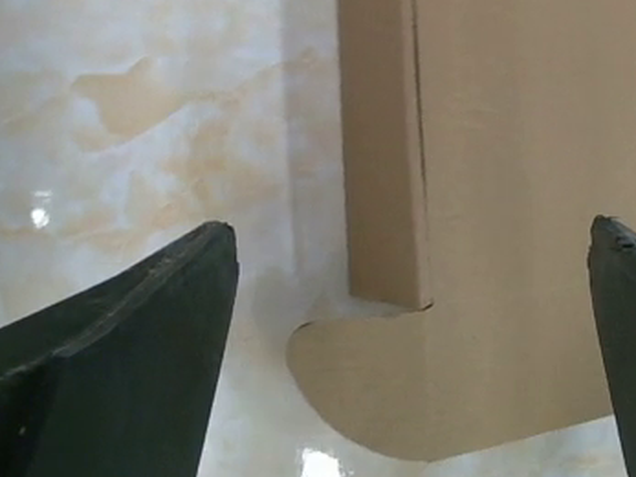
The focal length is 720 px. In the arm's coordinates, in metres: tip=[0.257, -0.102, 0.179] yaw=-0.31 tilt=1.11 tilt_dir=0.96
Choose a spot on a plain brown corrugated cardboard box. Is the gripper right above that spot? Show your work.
Plain brown corrugated cardboard box: pixel (565, 52)
Where the gripper would land: (205, 248)
Error right in the image ~ 0.135 m
Error up in the image ~ 0.085 m
Image right, in the arm's axes = (cos(yaw), sin(yaw)) = (cos(-0.31), sin(-0.31)) = (0.952, -0.305)
Image up, in the arm's axes = (-sin(yaw), cos(yaw)) = (0.305, 0.952)
Move = error right * image right + error up * image up = 0.135 * (0.952, -0.305) + 0.085 * (0.305, 0.952) = (0.154, 0.040) m
New position = tip + move = (0.257, -0.102) + (0.154, 0.040) = (0.411, -0.062) m
Length of the move = sqrt(0.154**2 + 0.040**2) = 0.159 m
Lined up (within 0.02 m)? 0.159 >= 0.02, so no
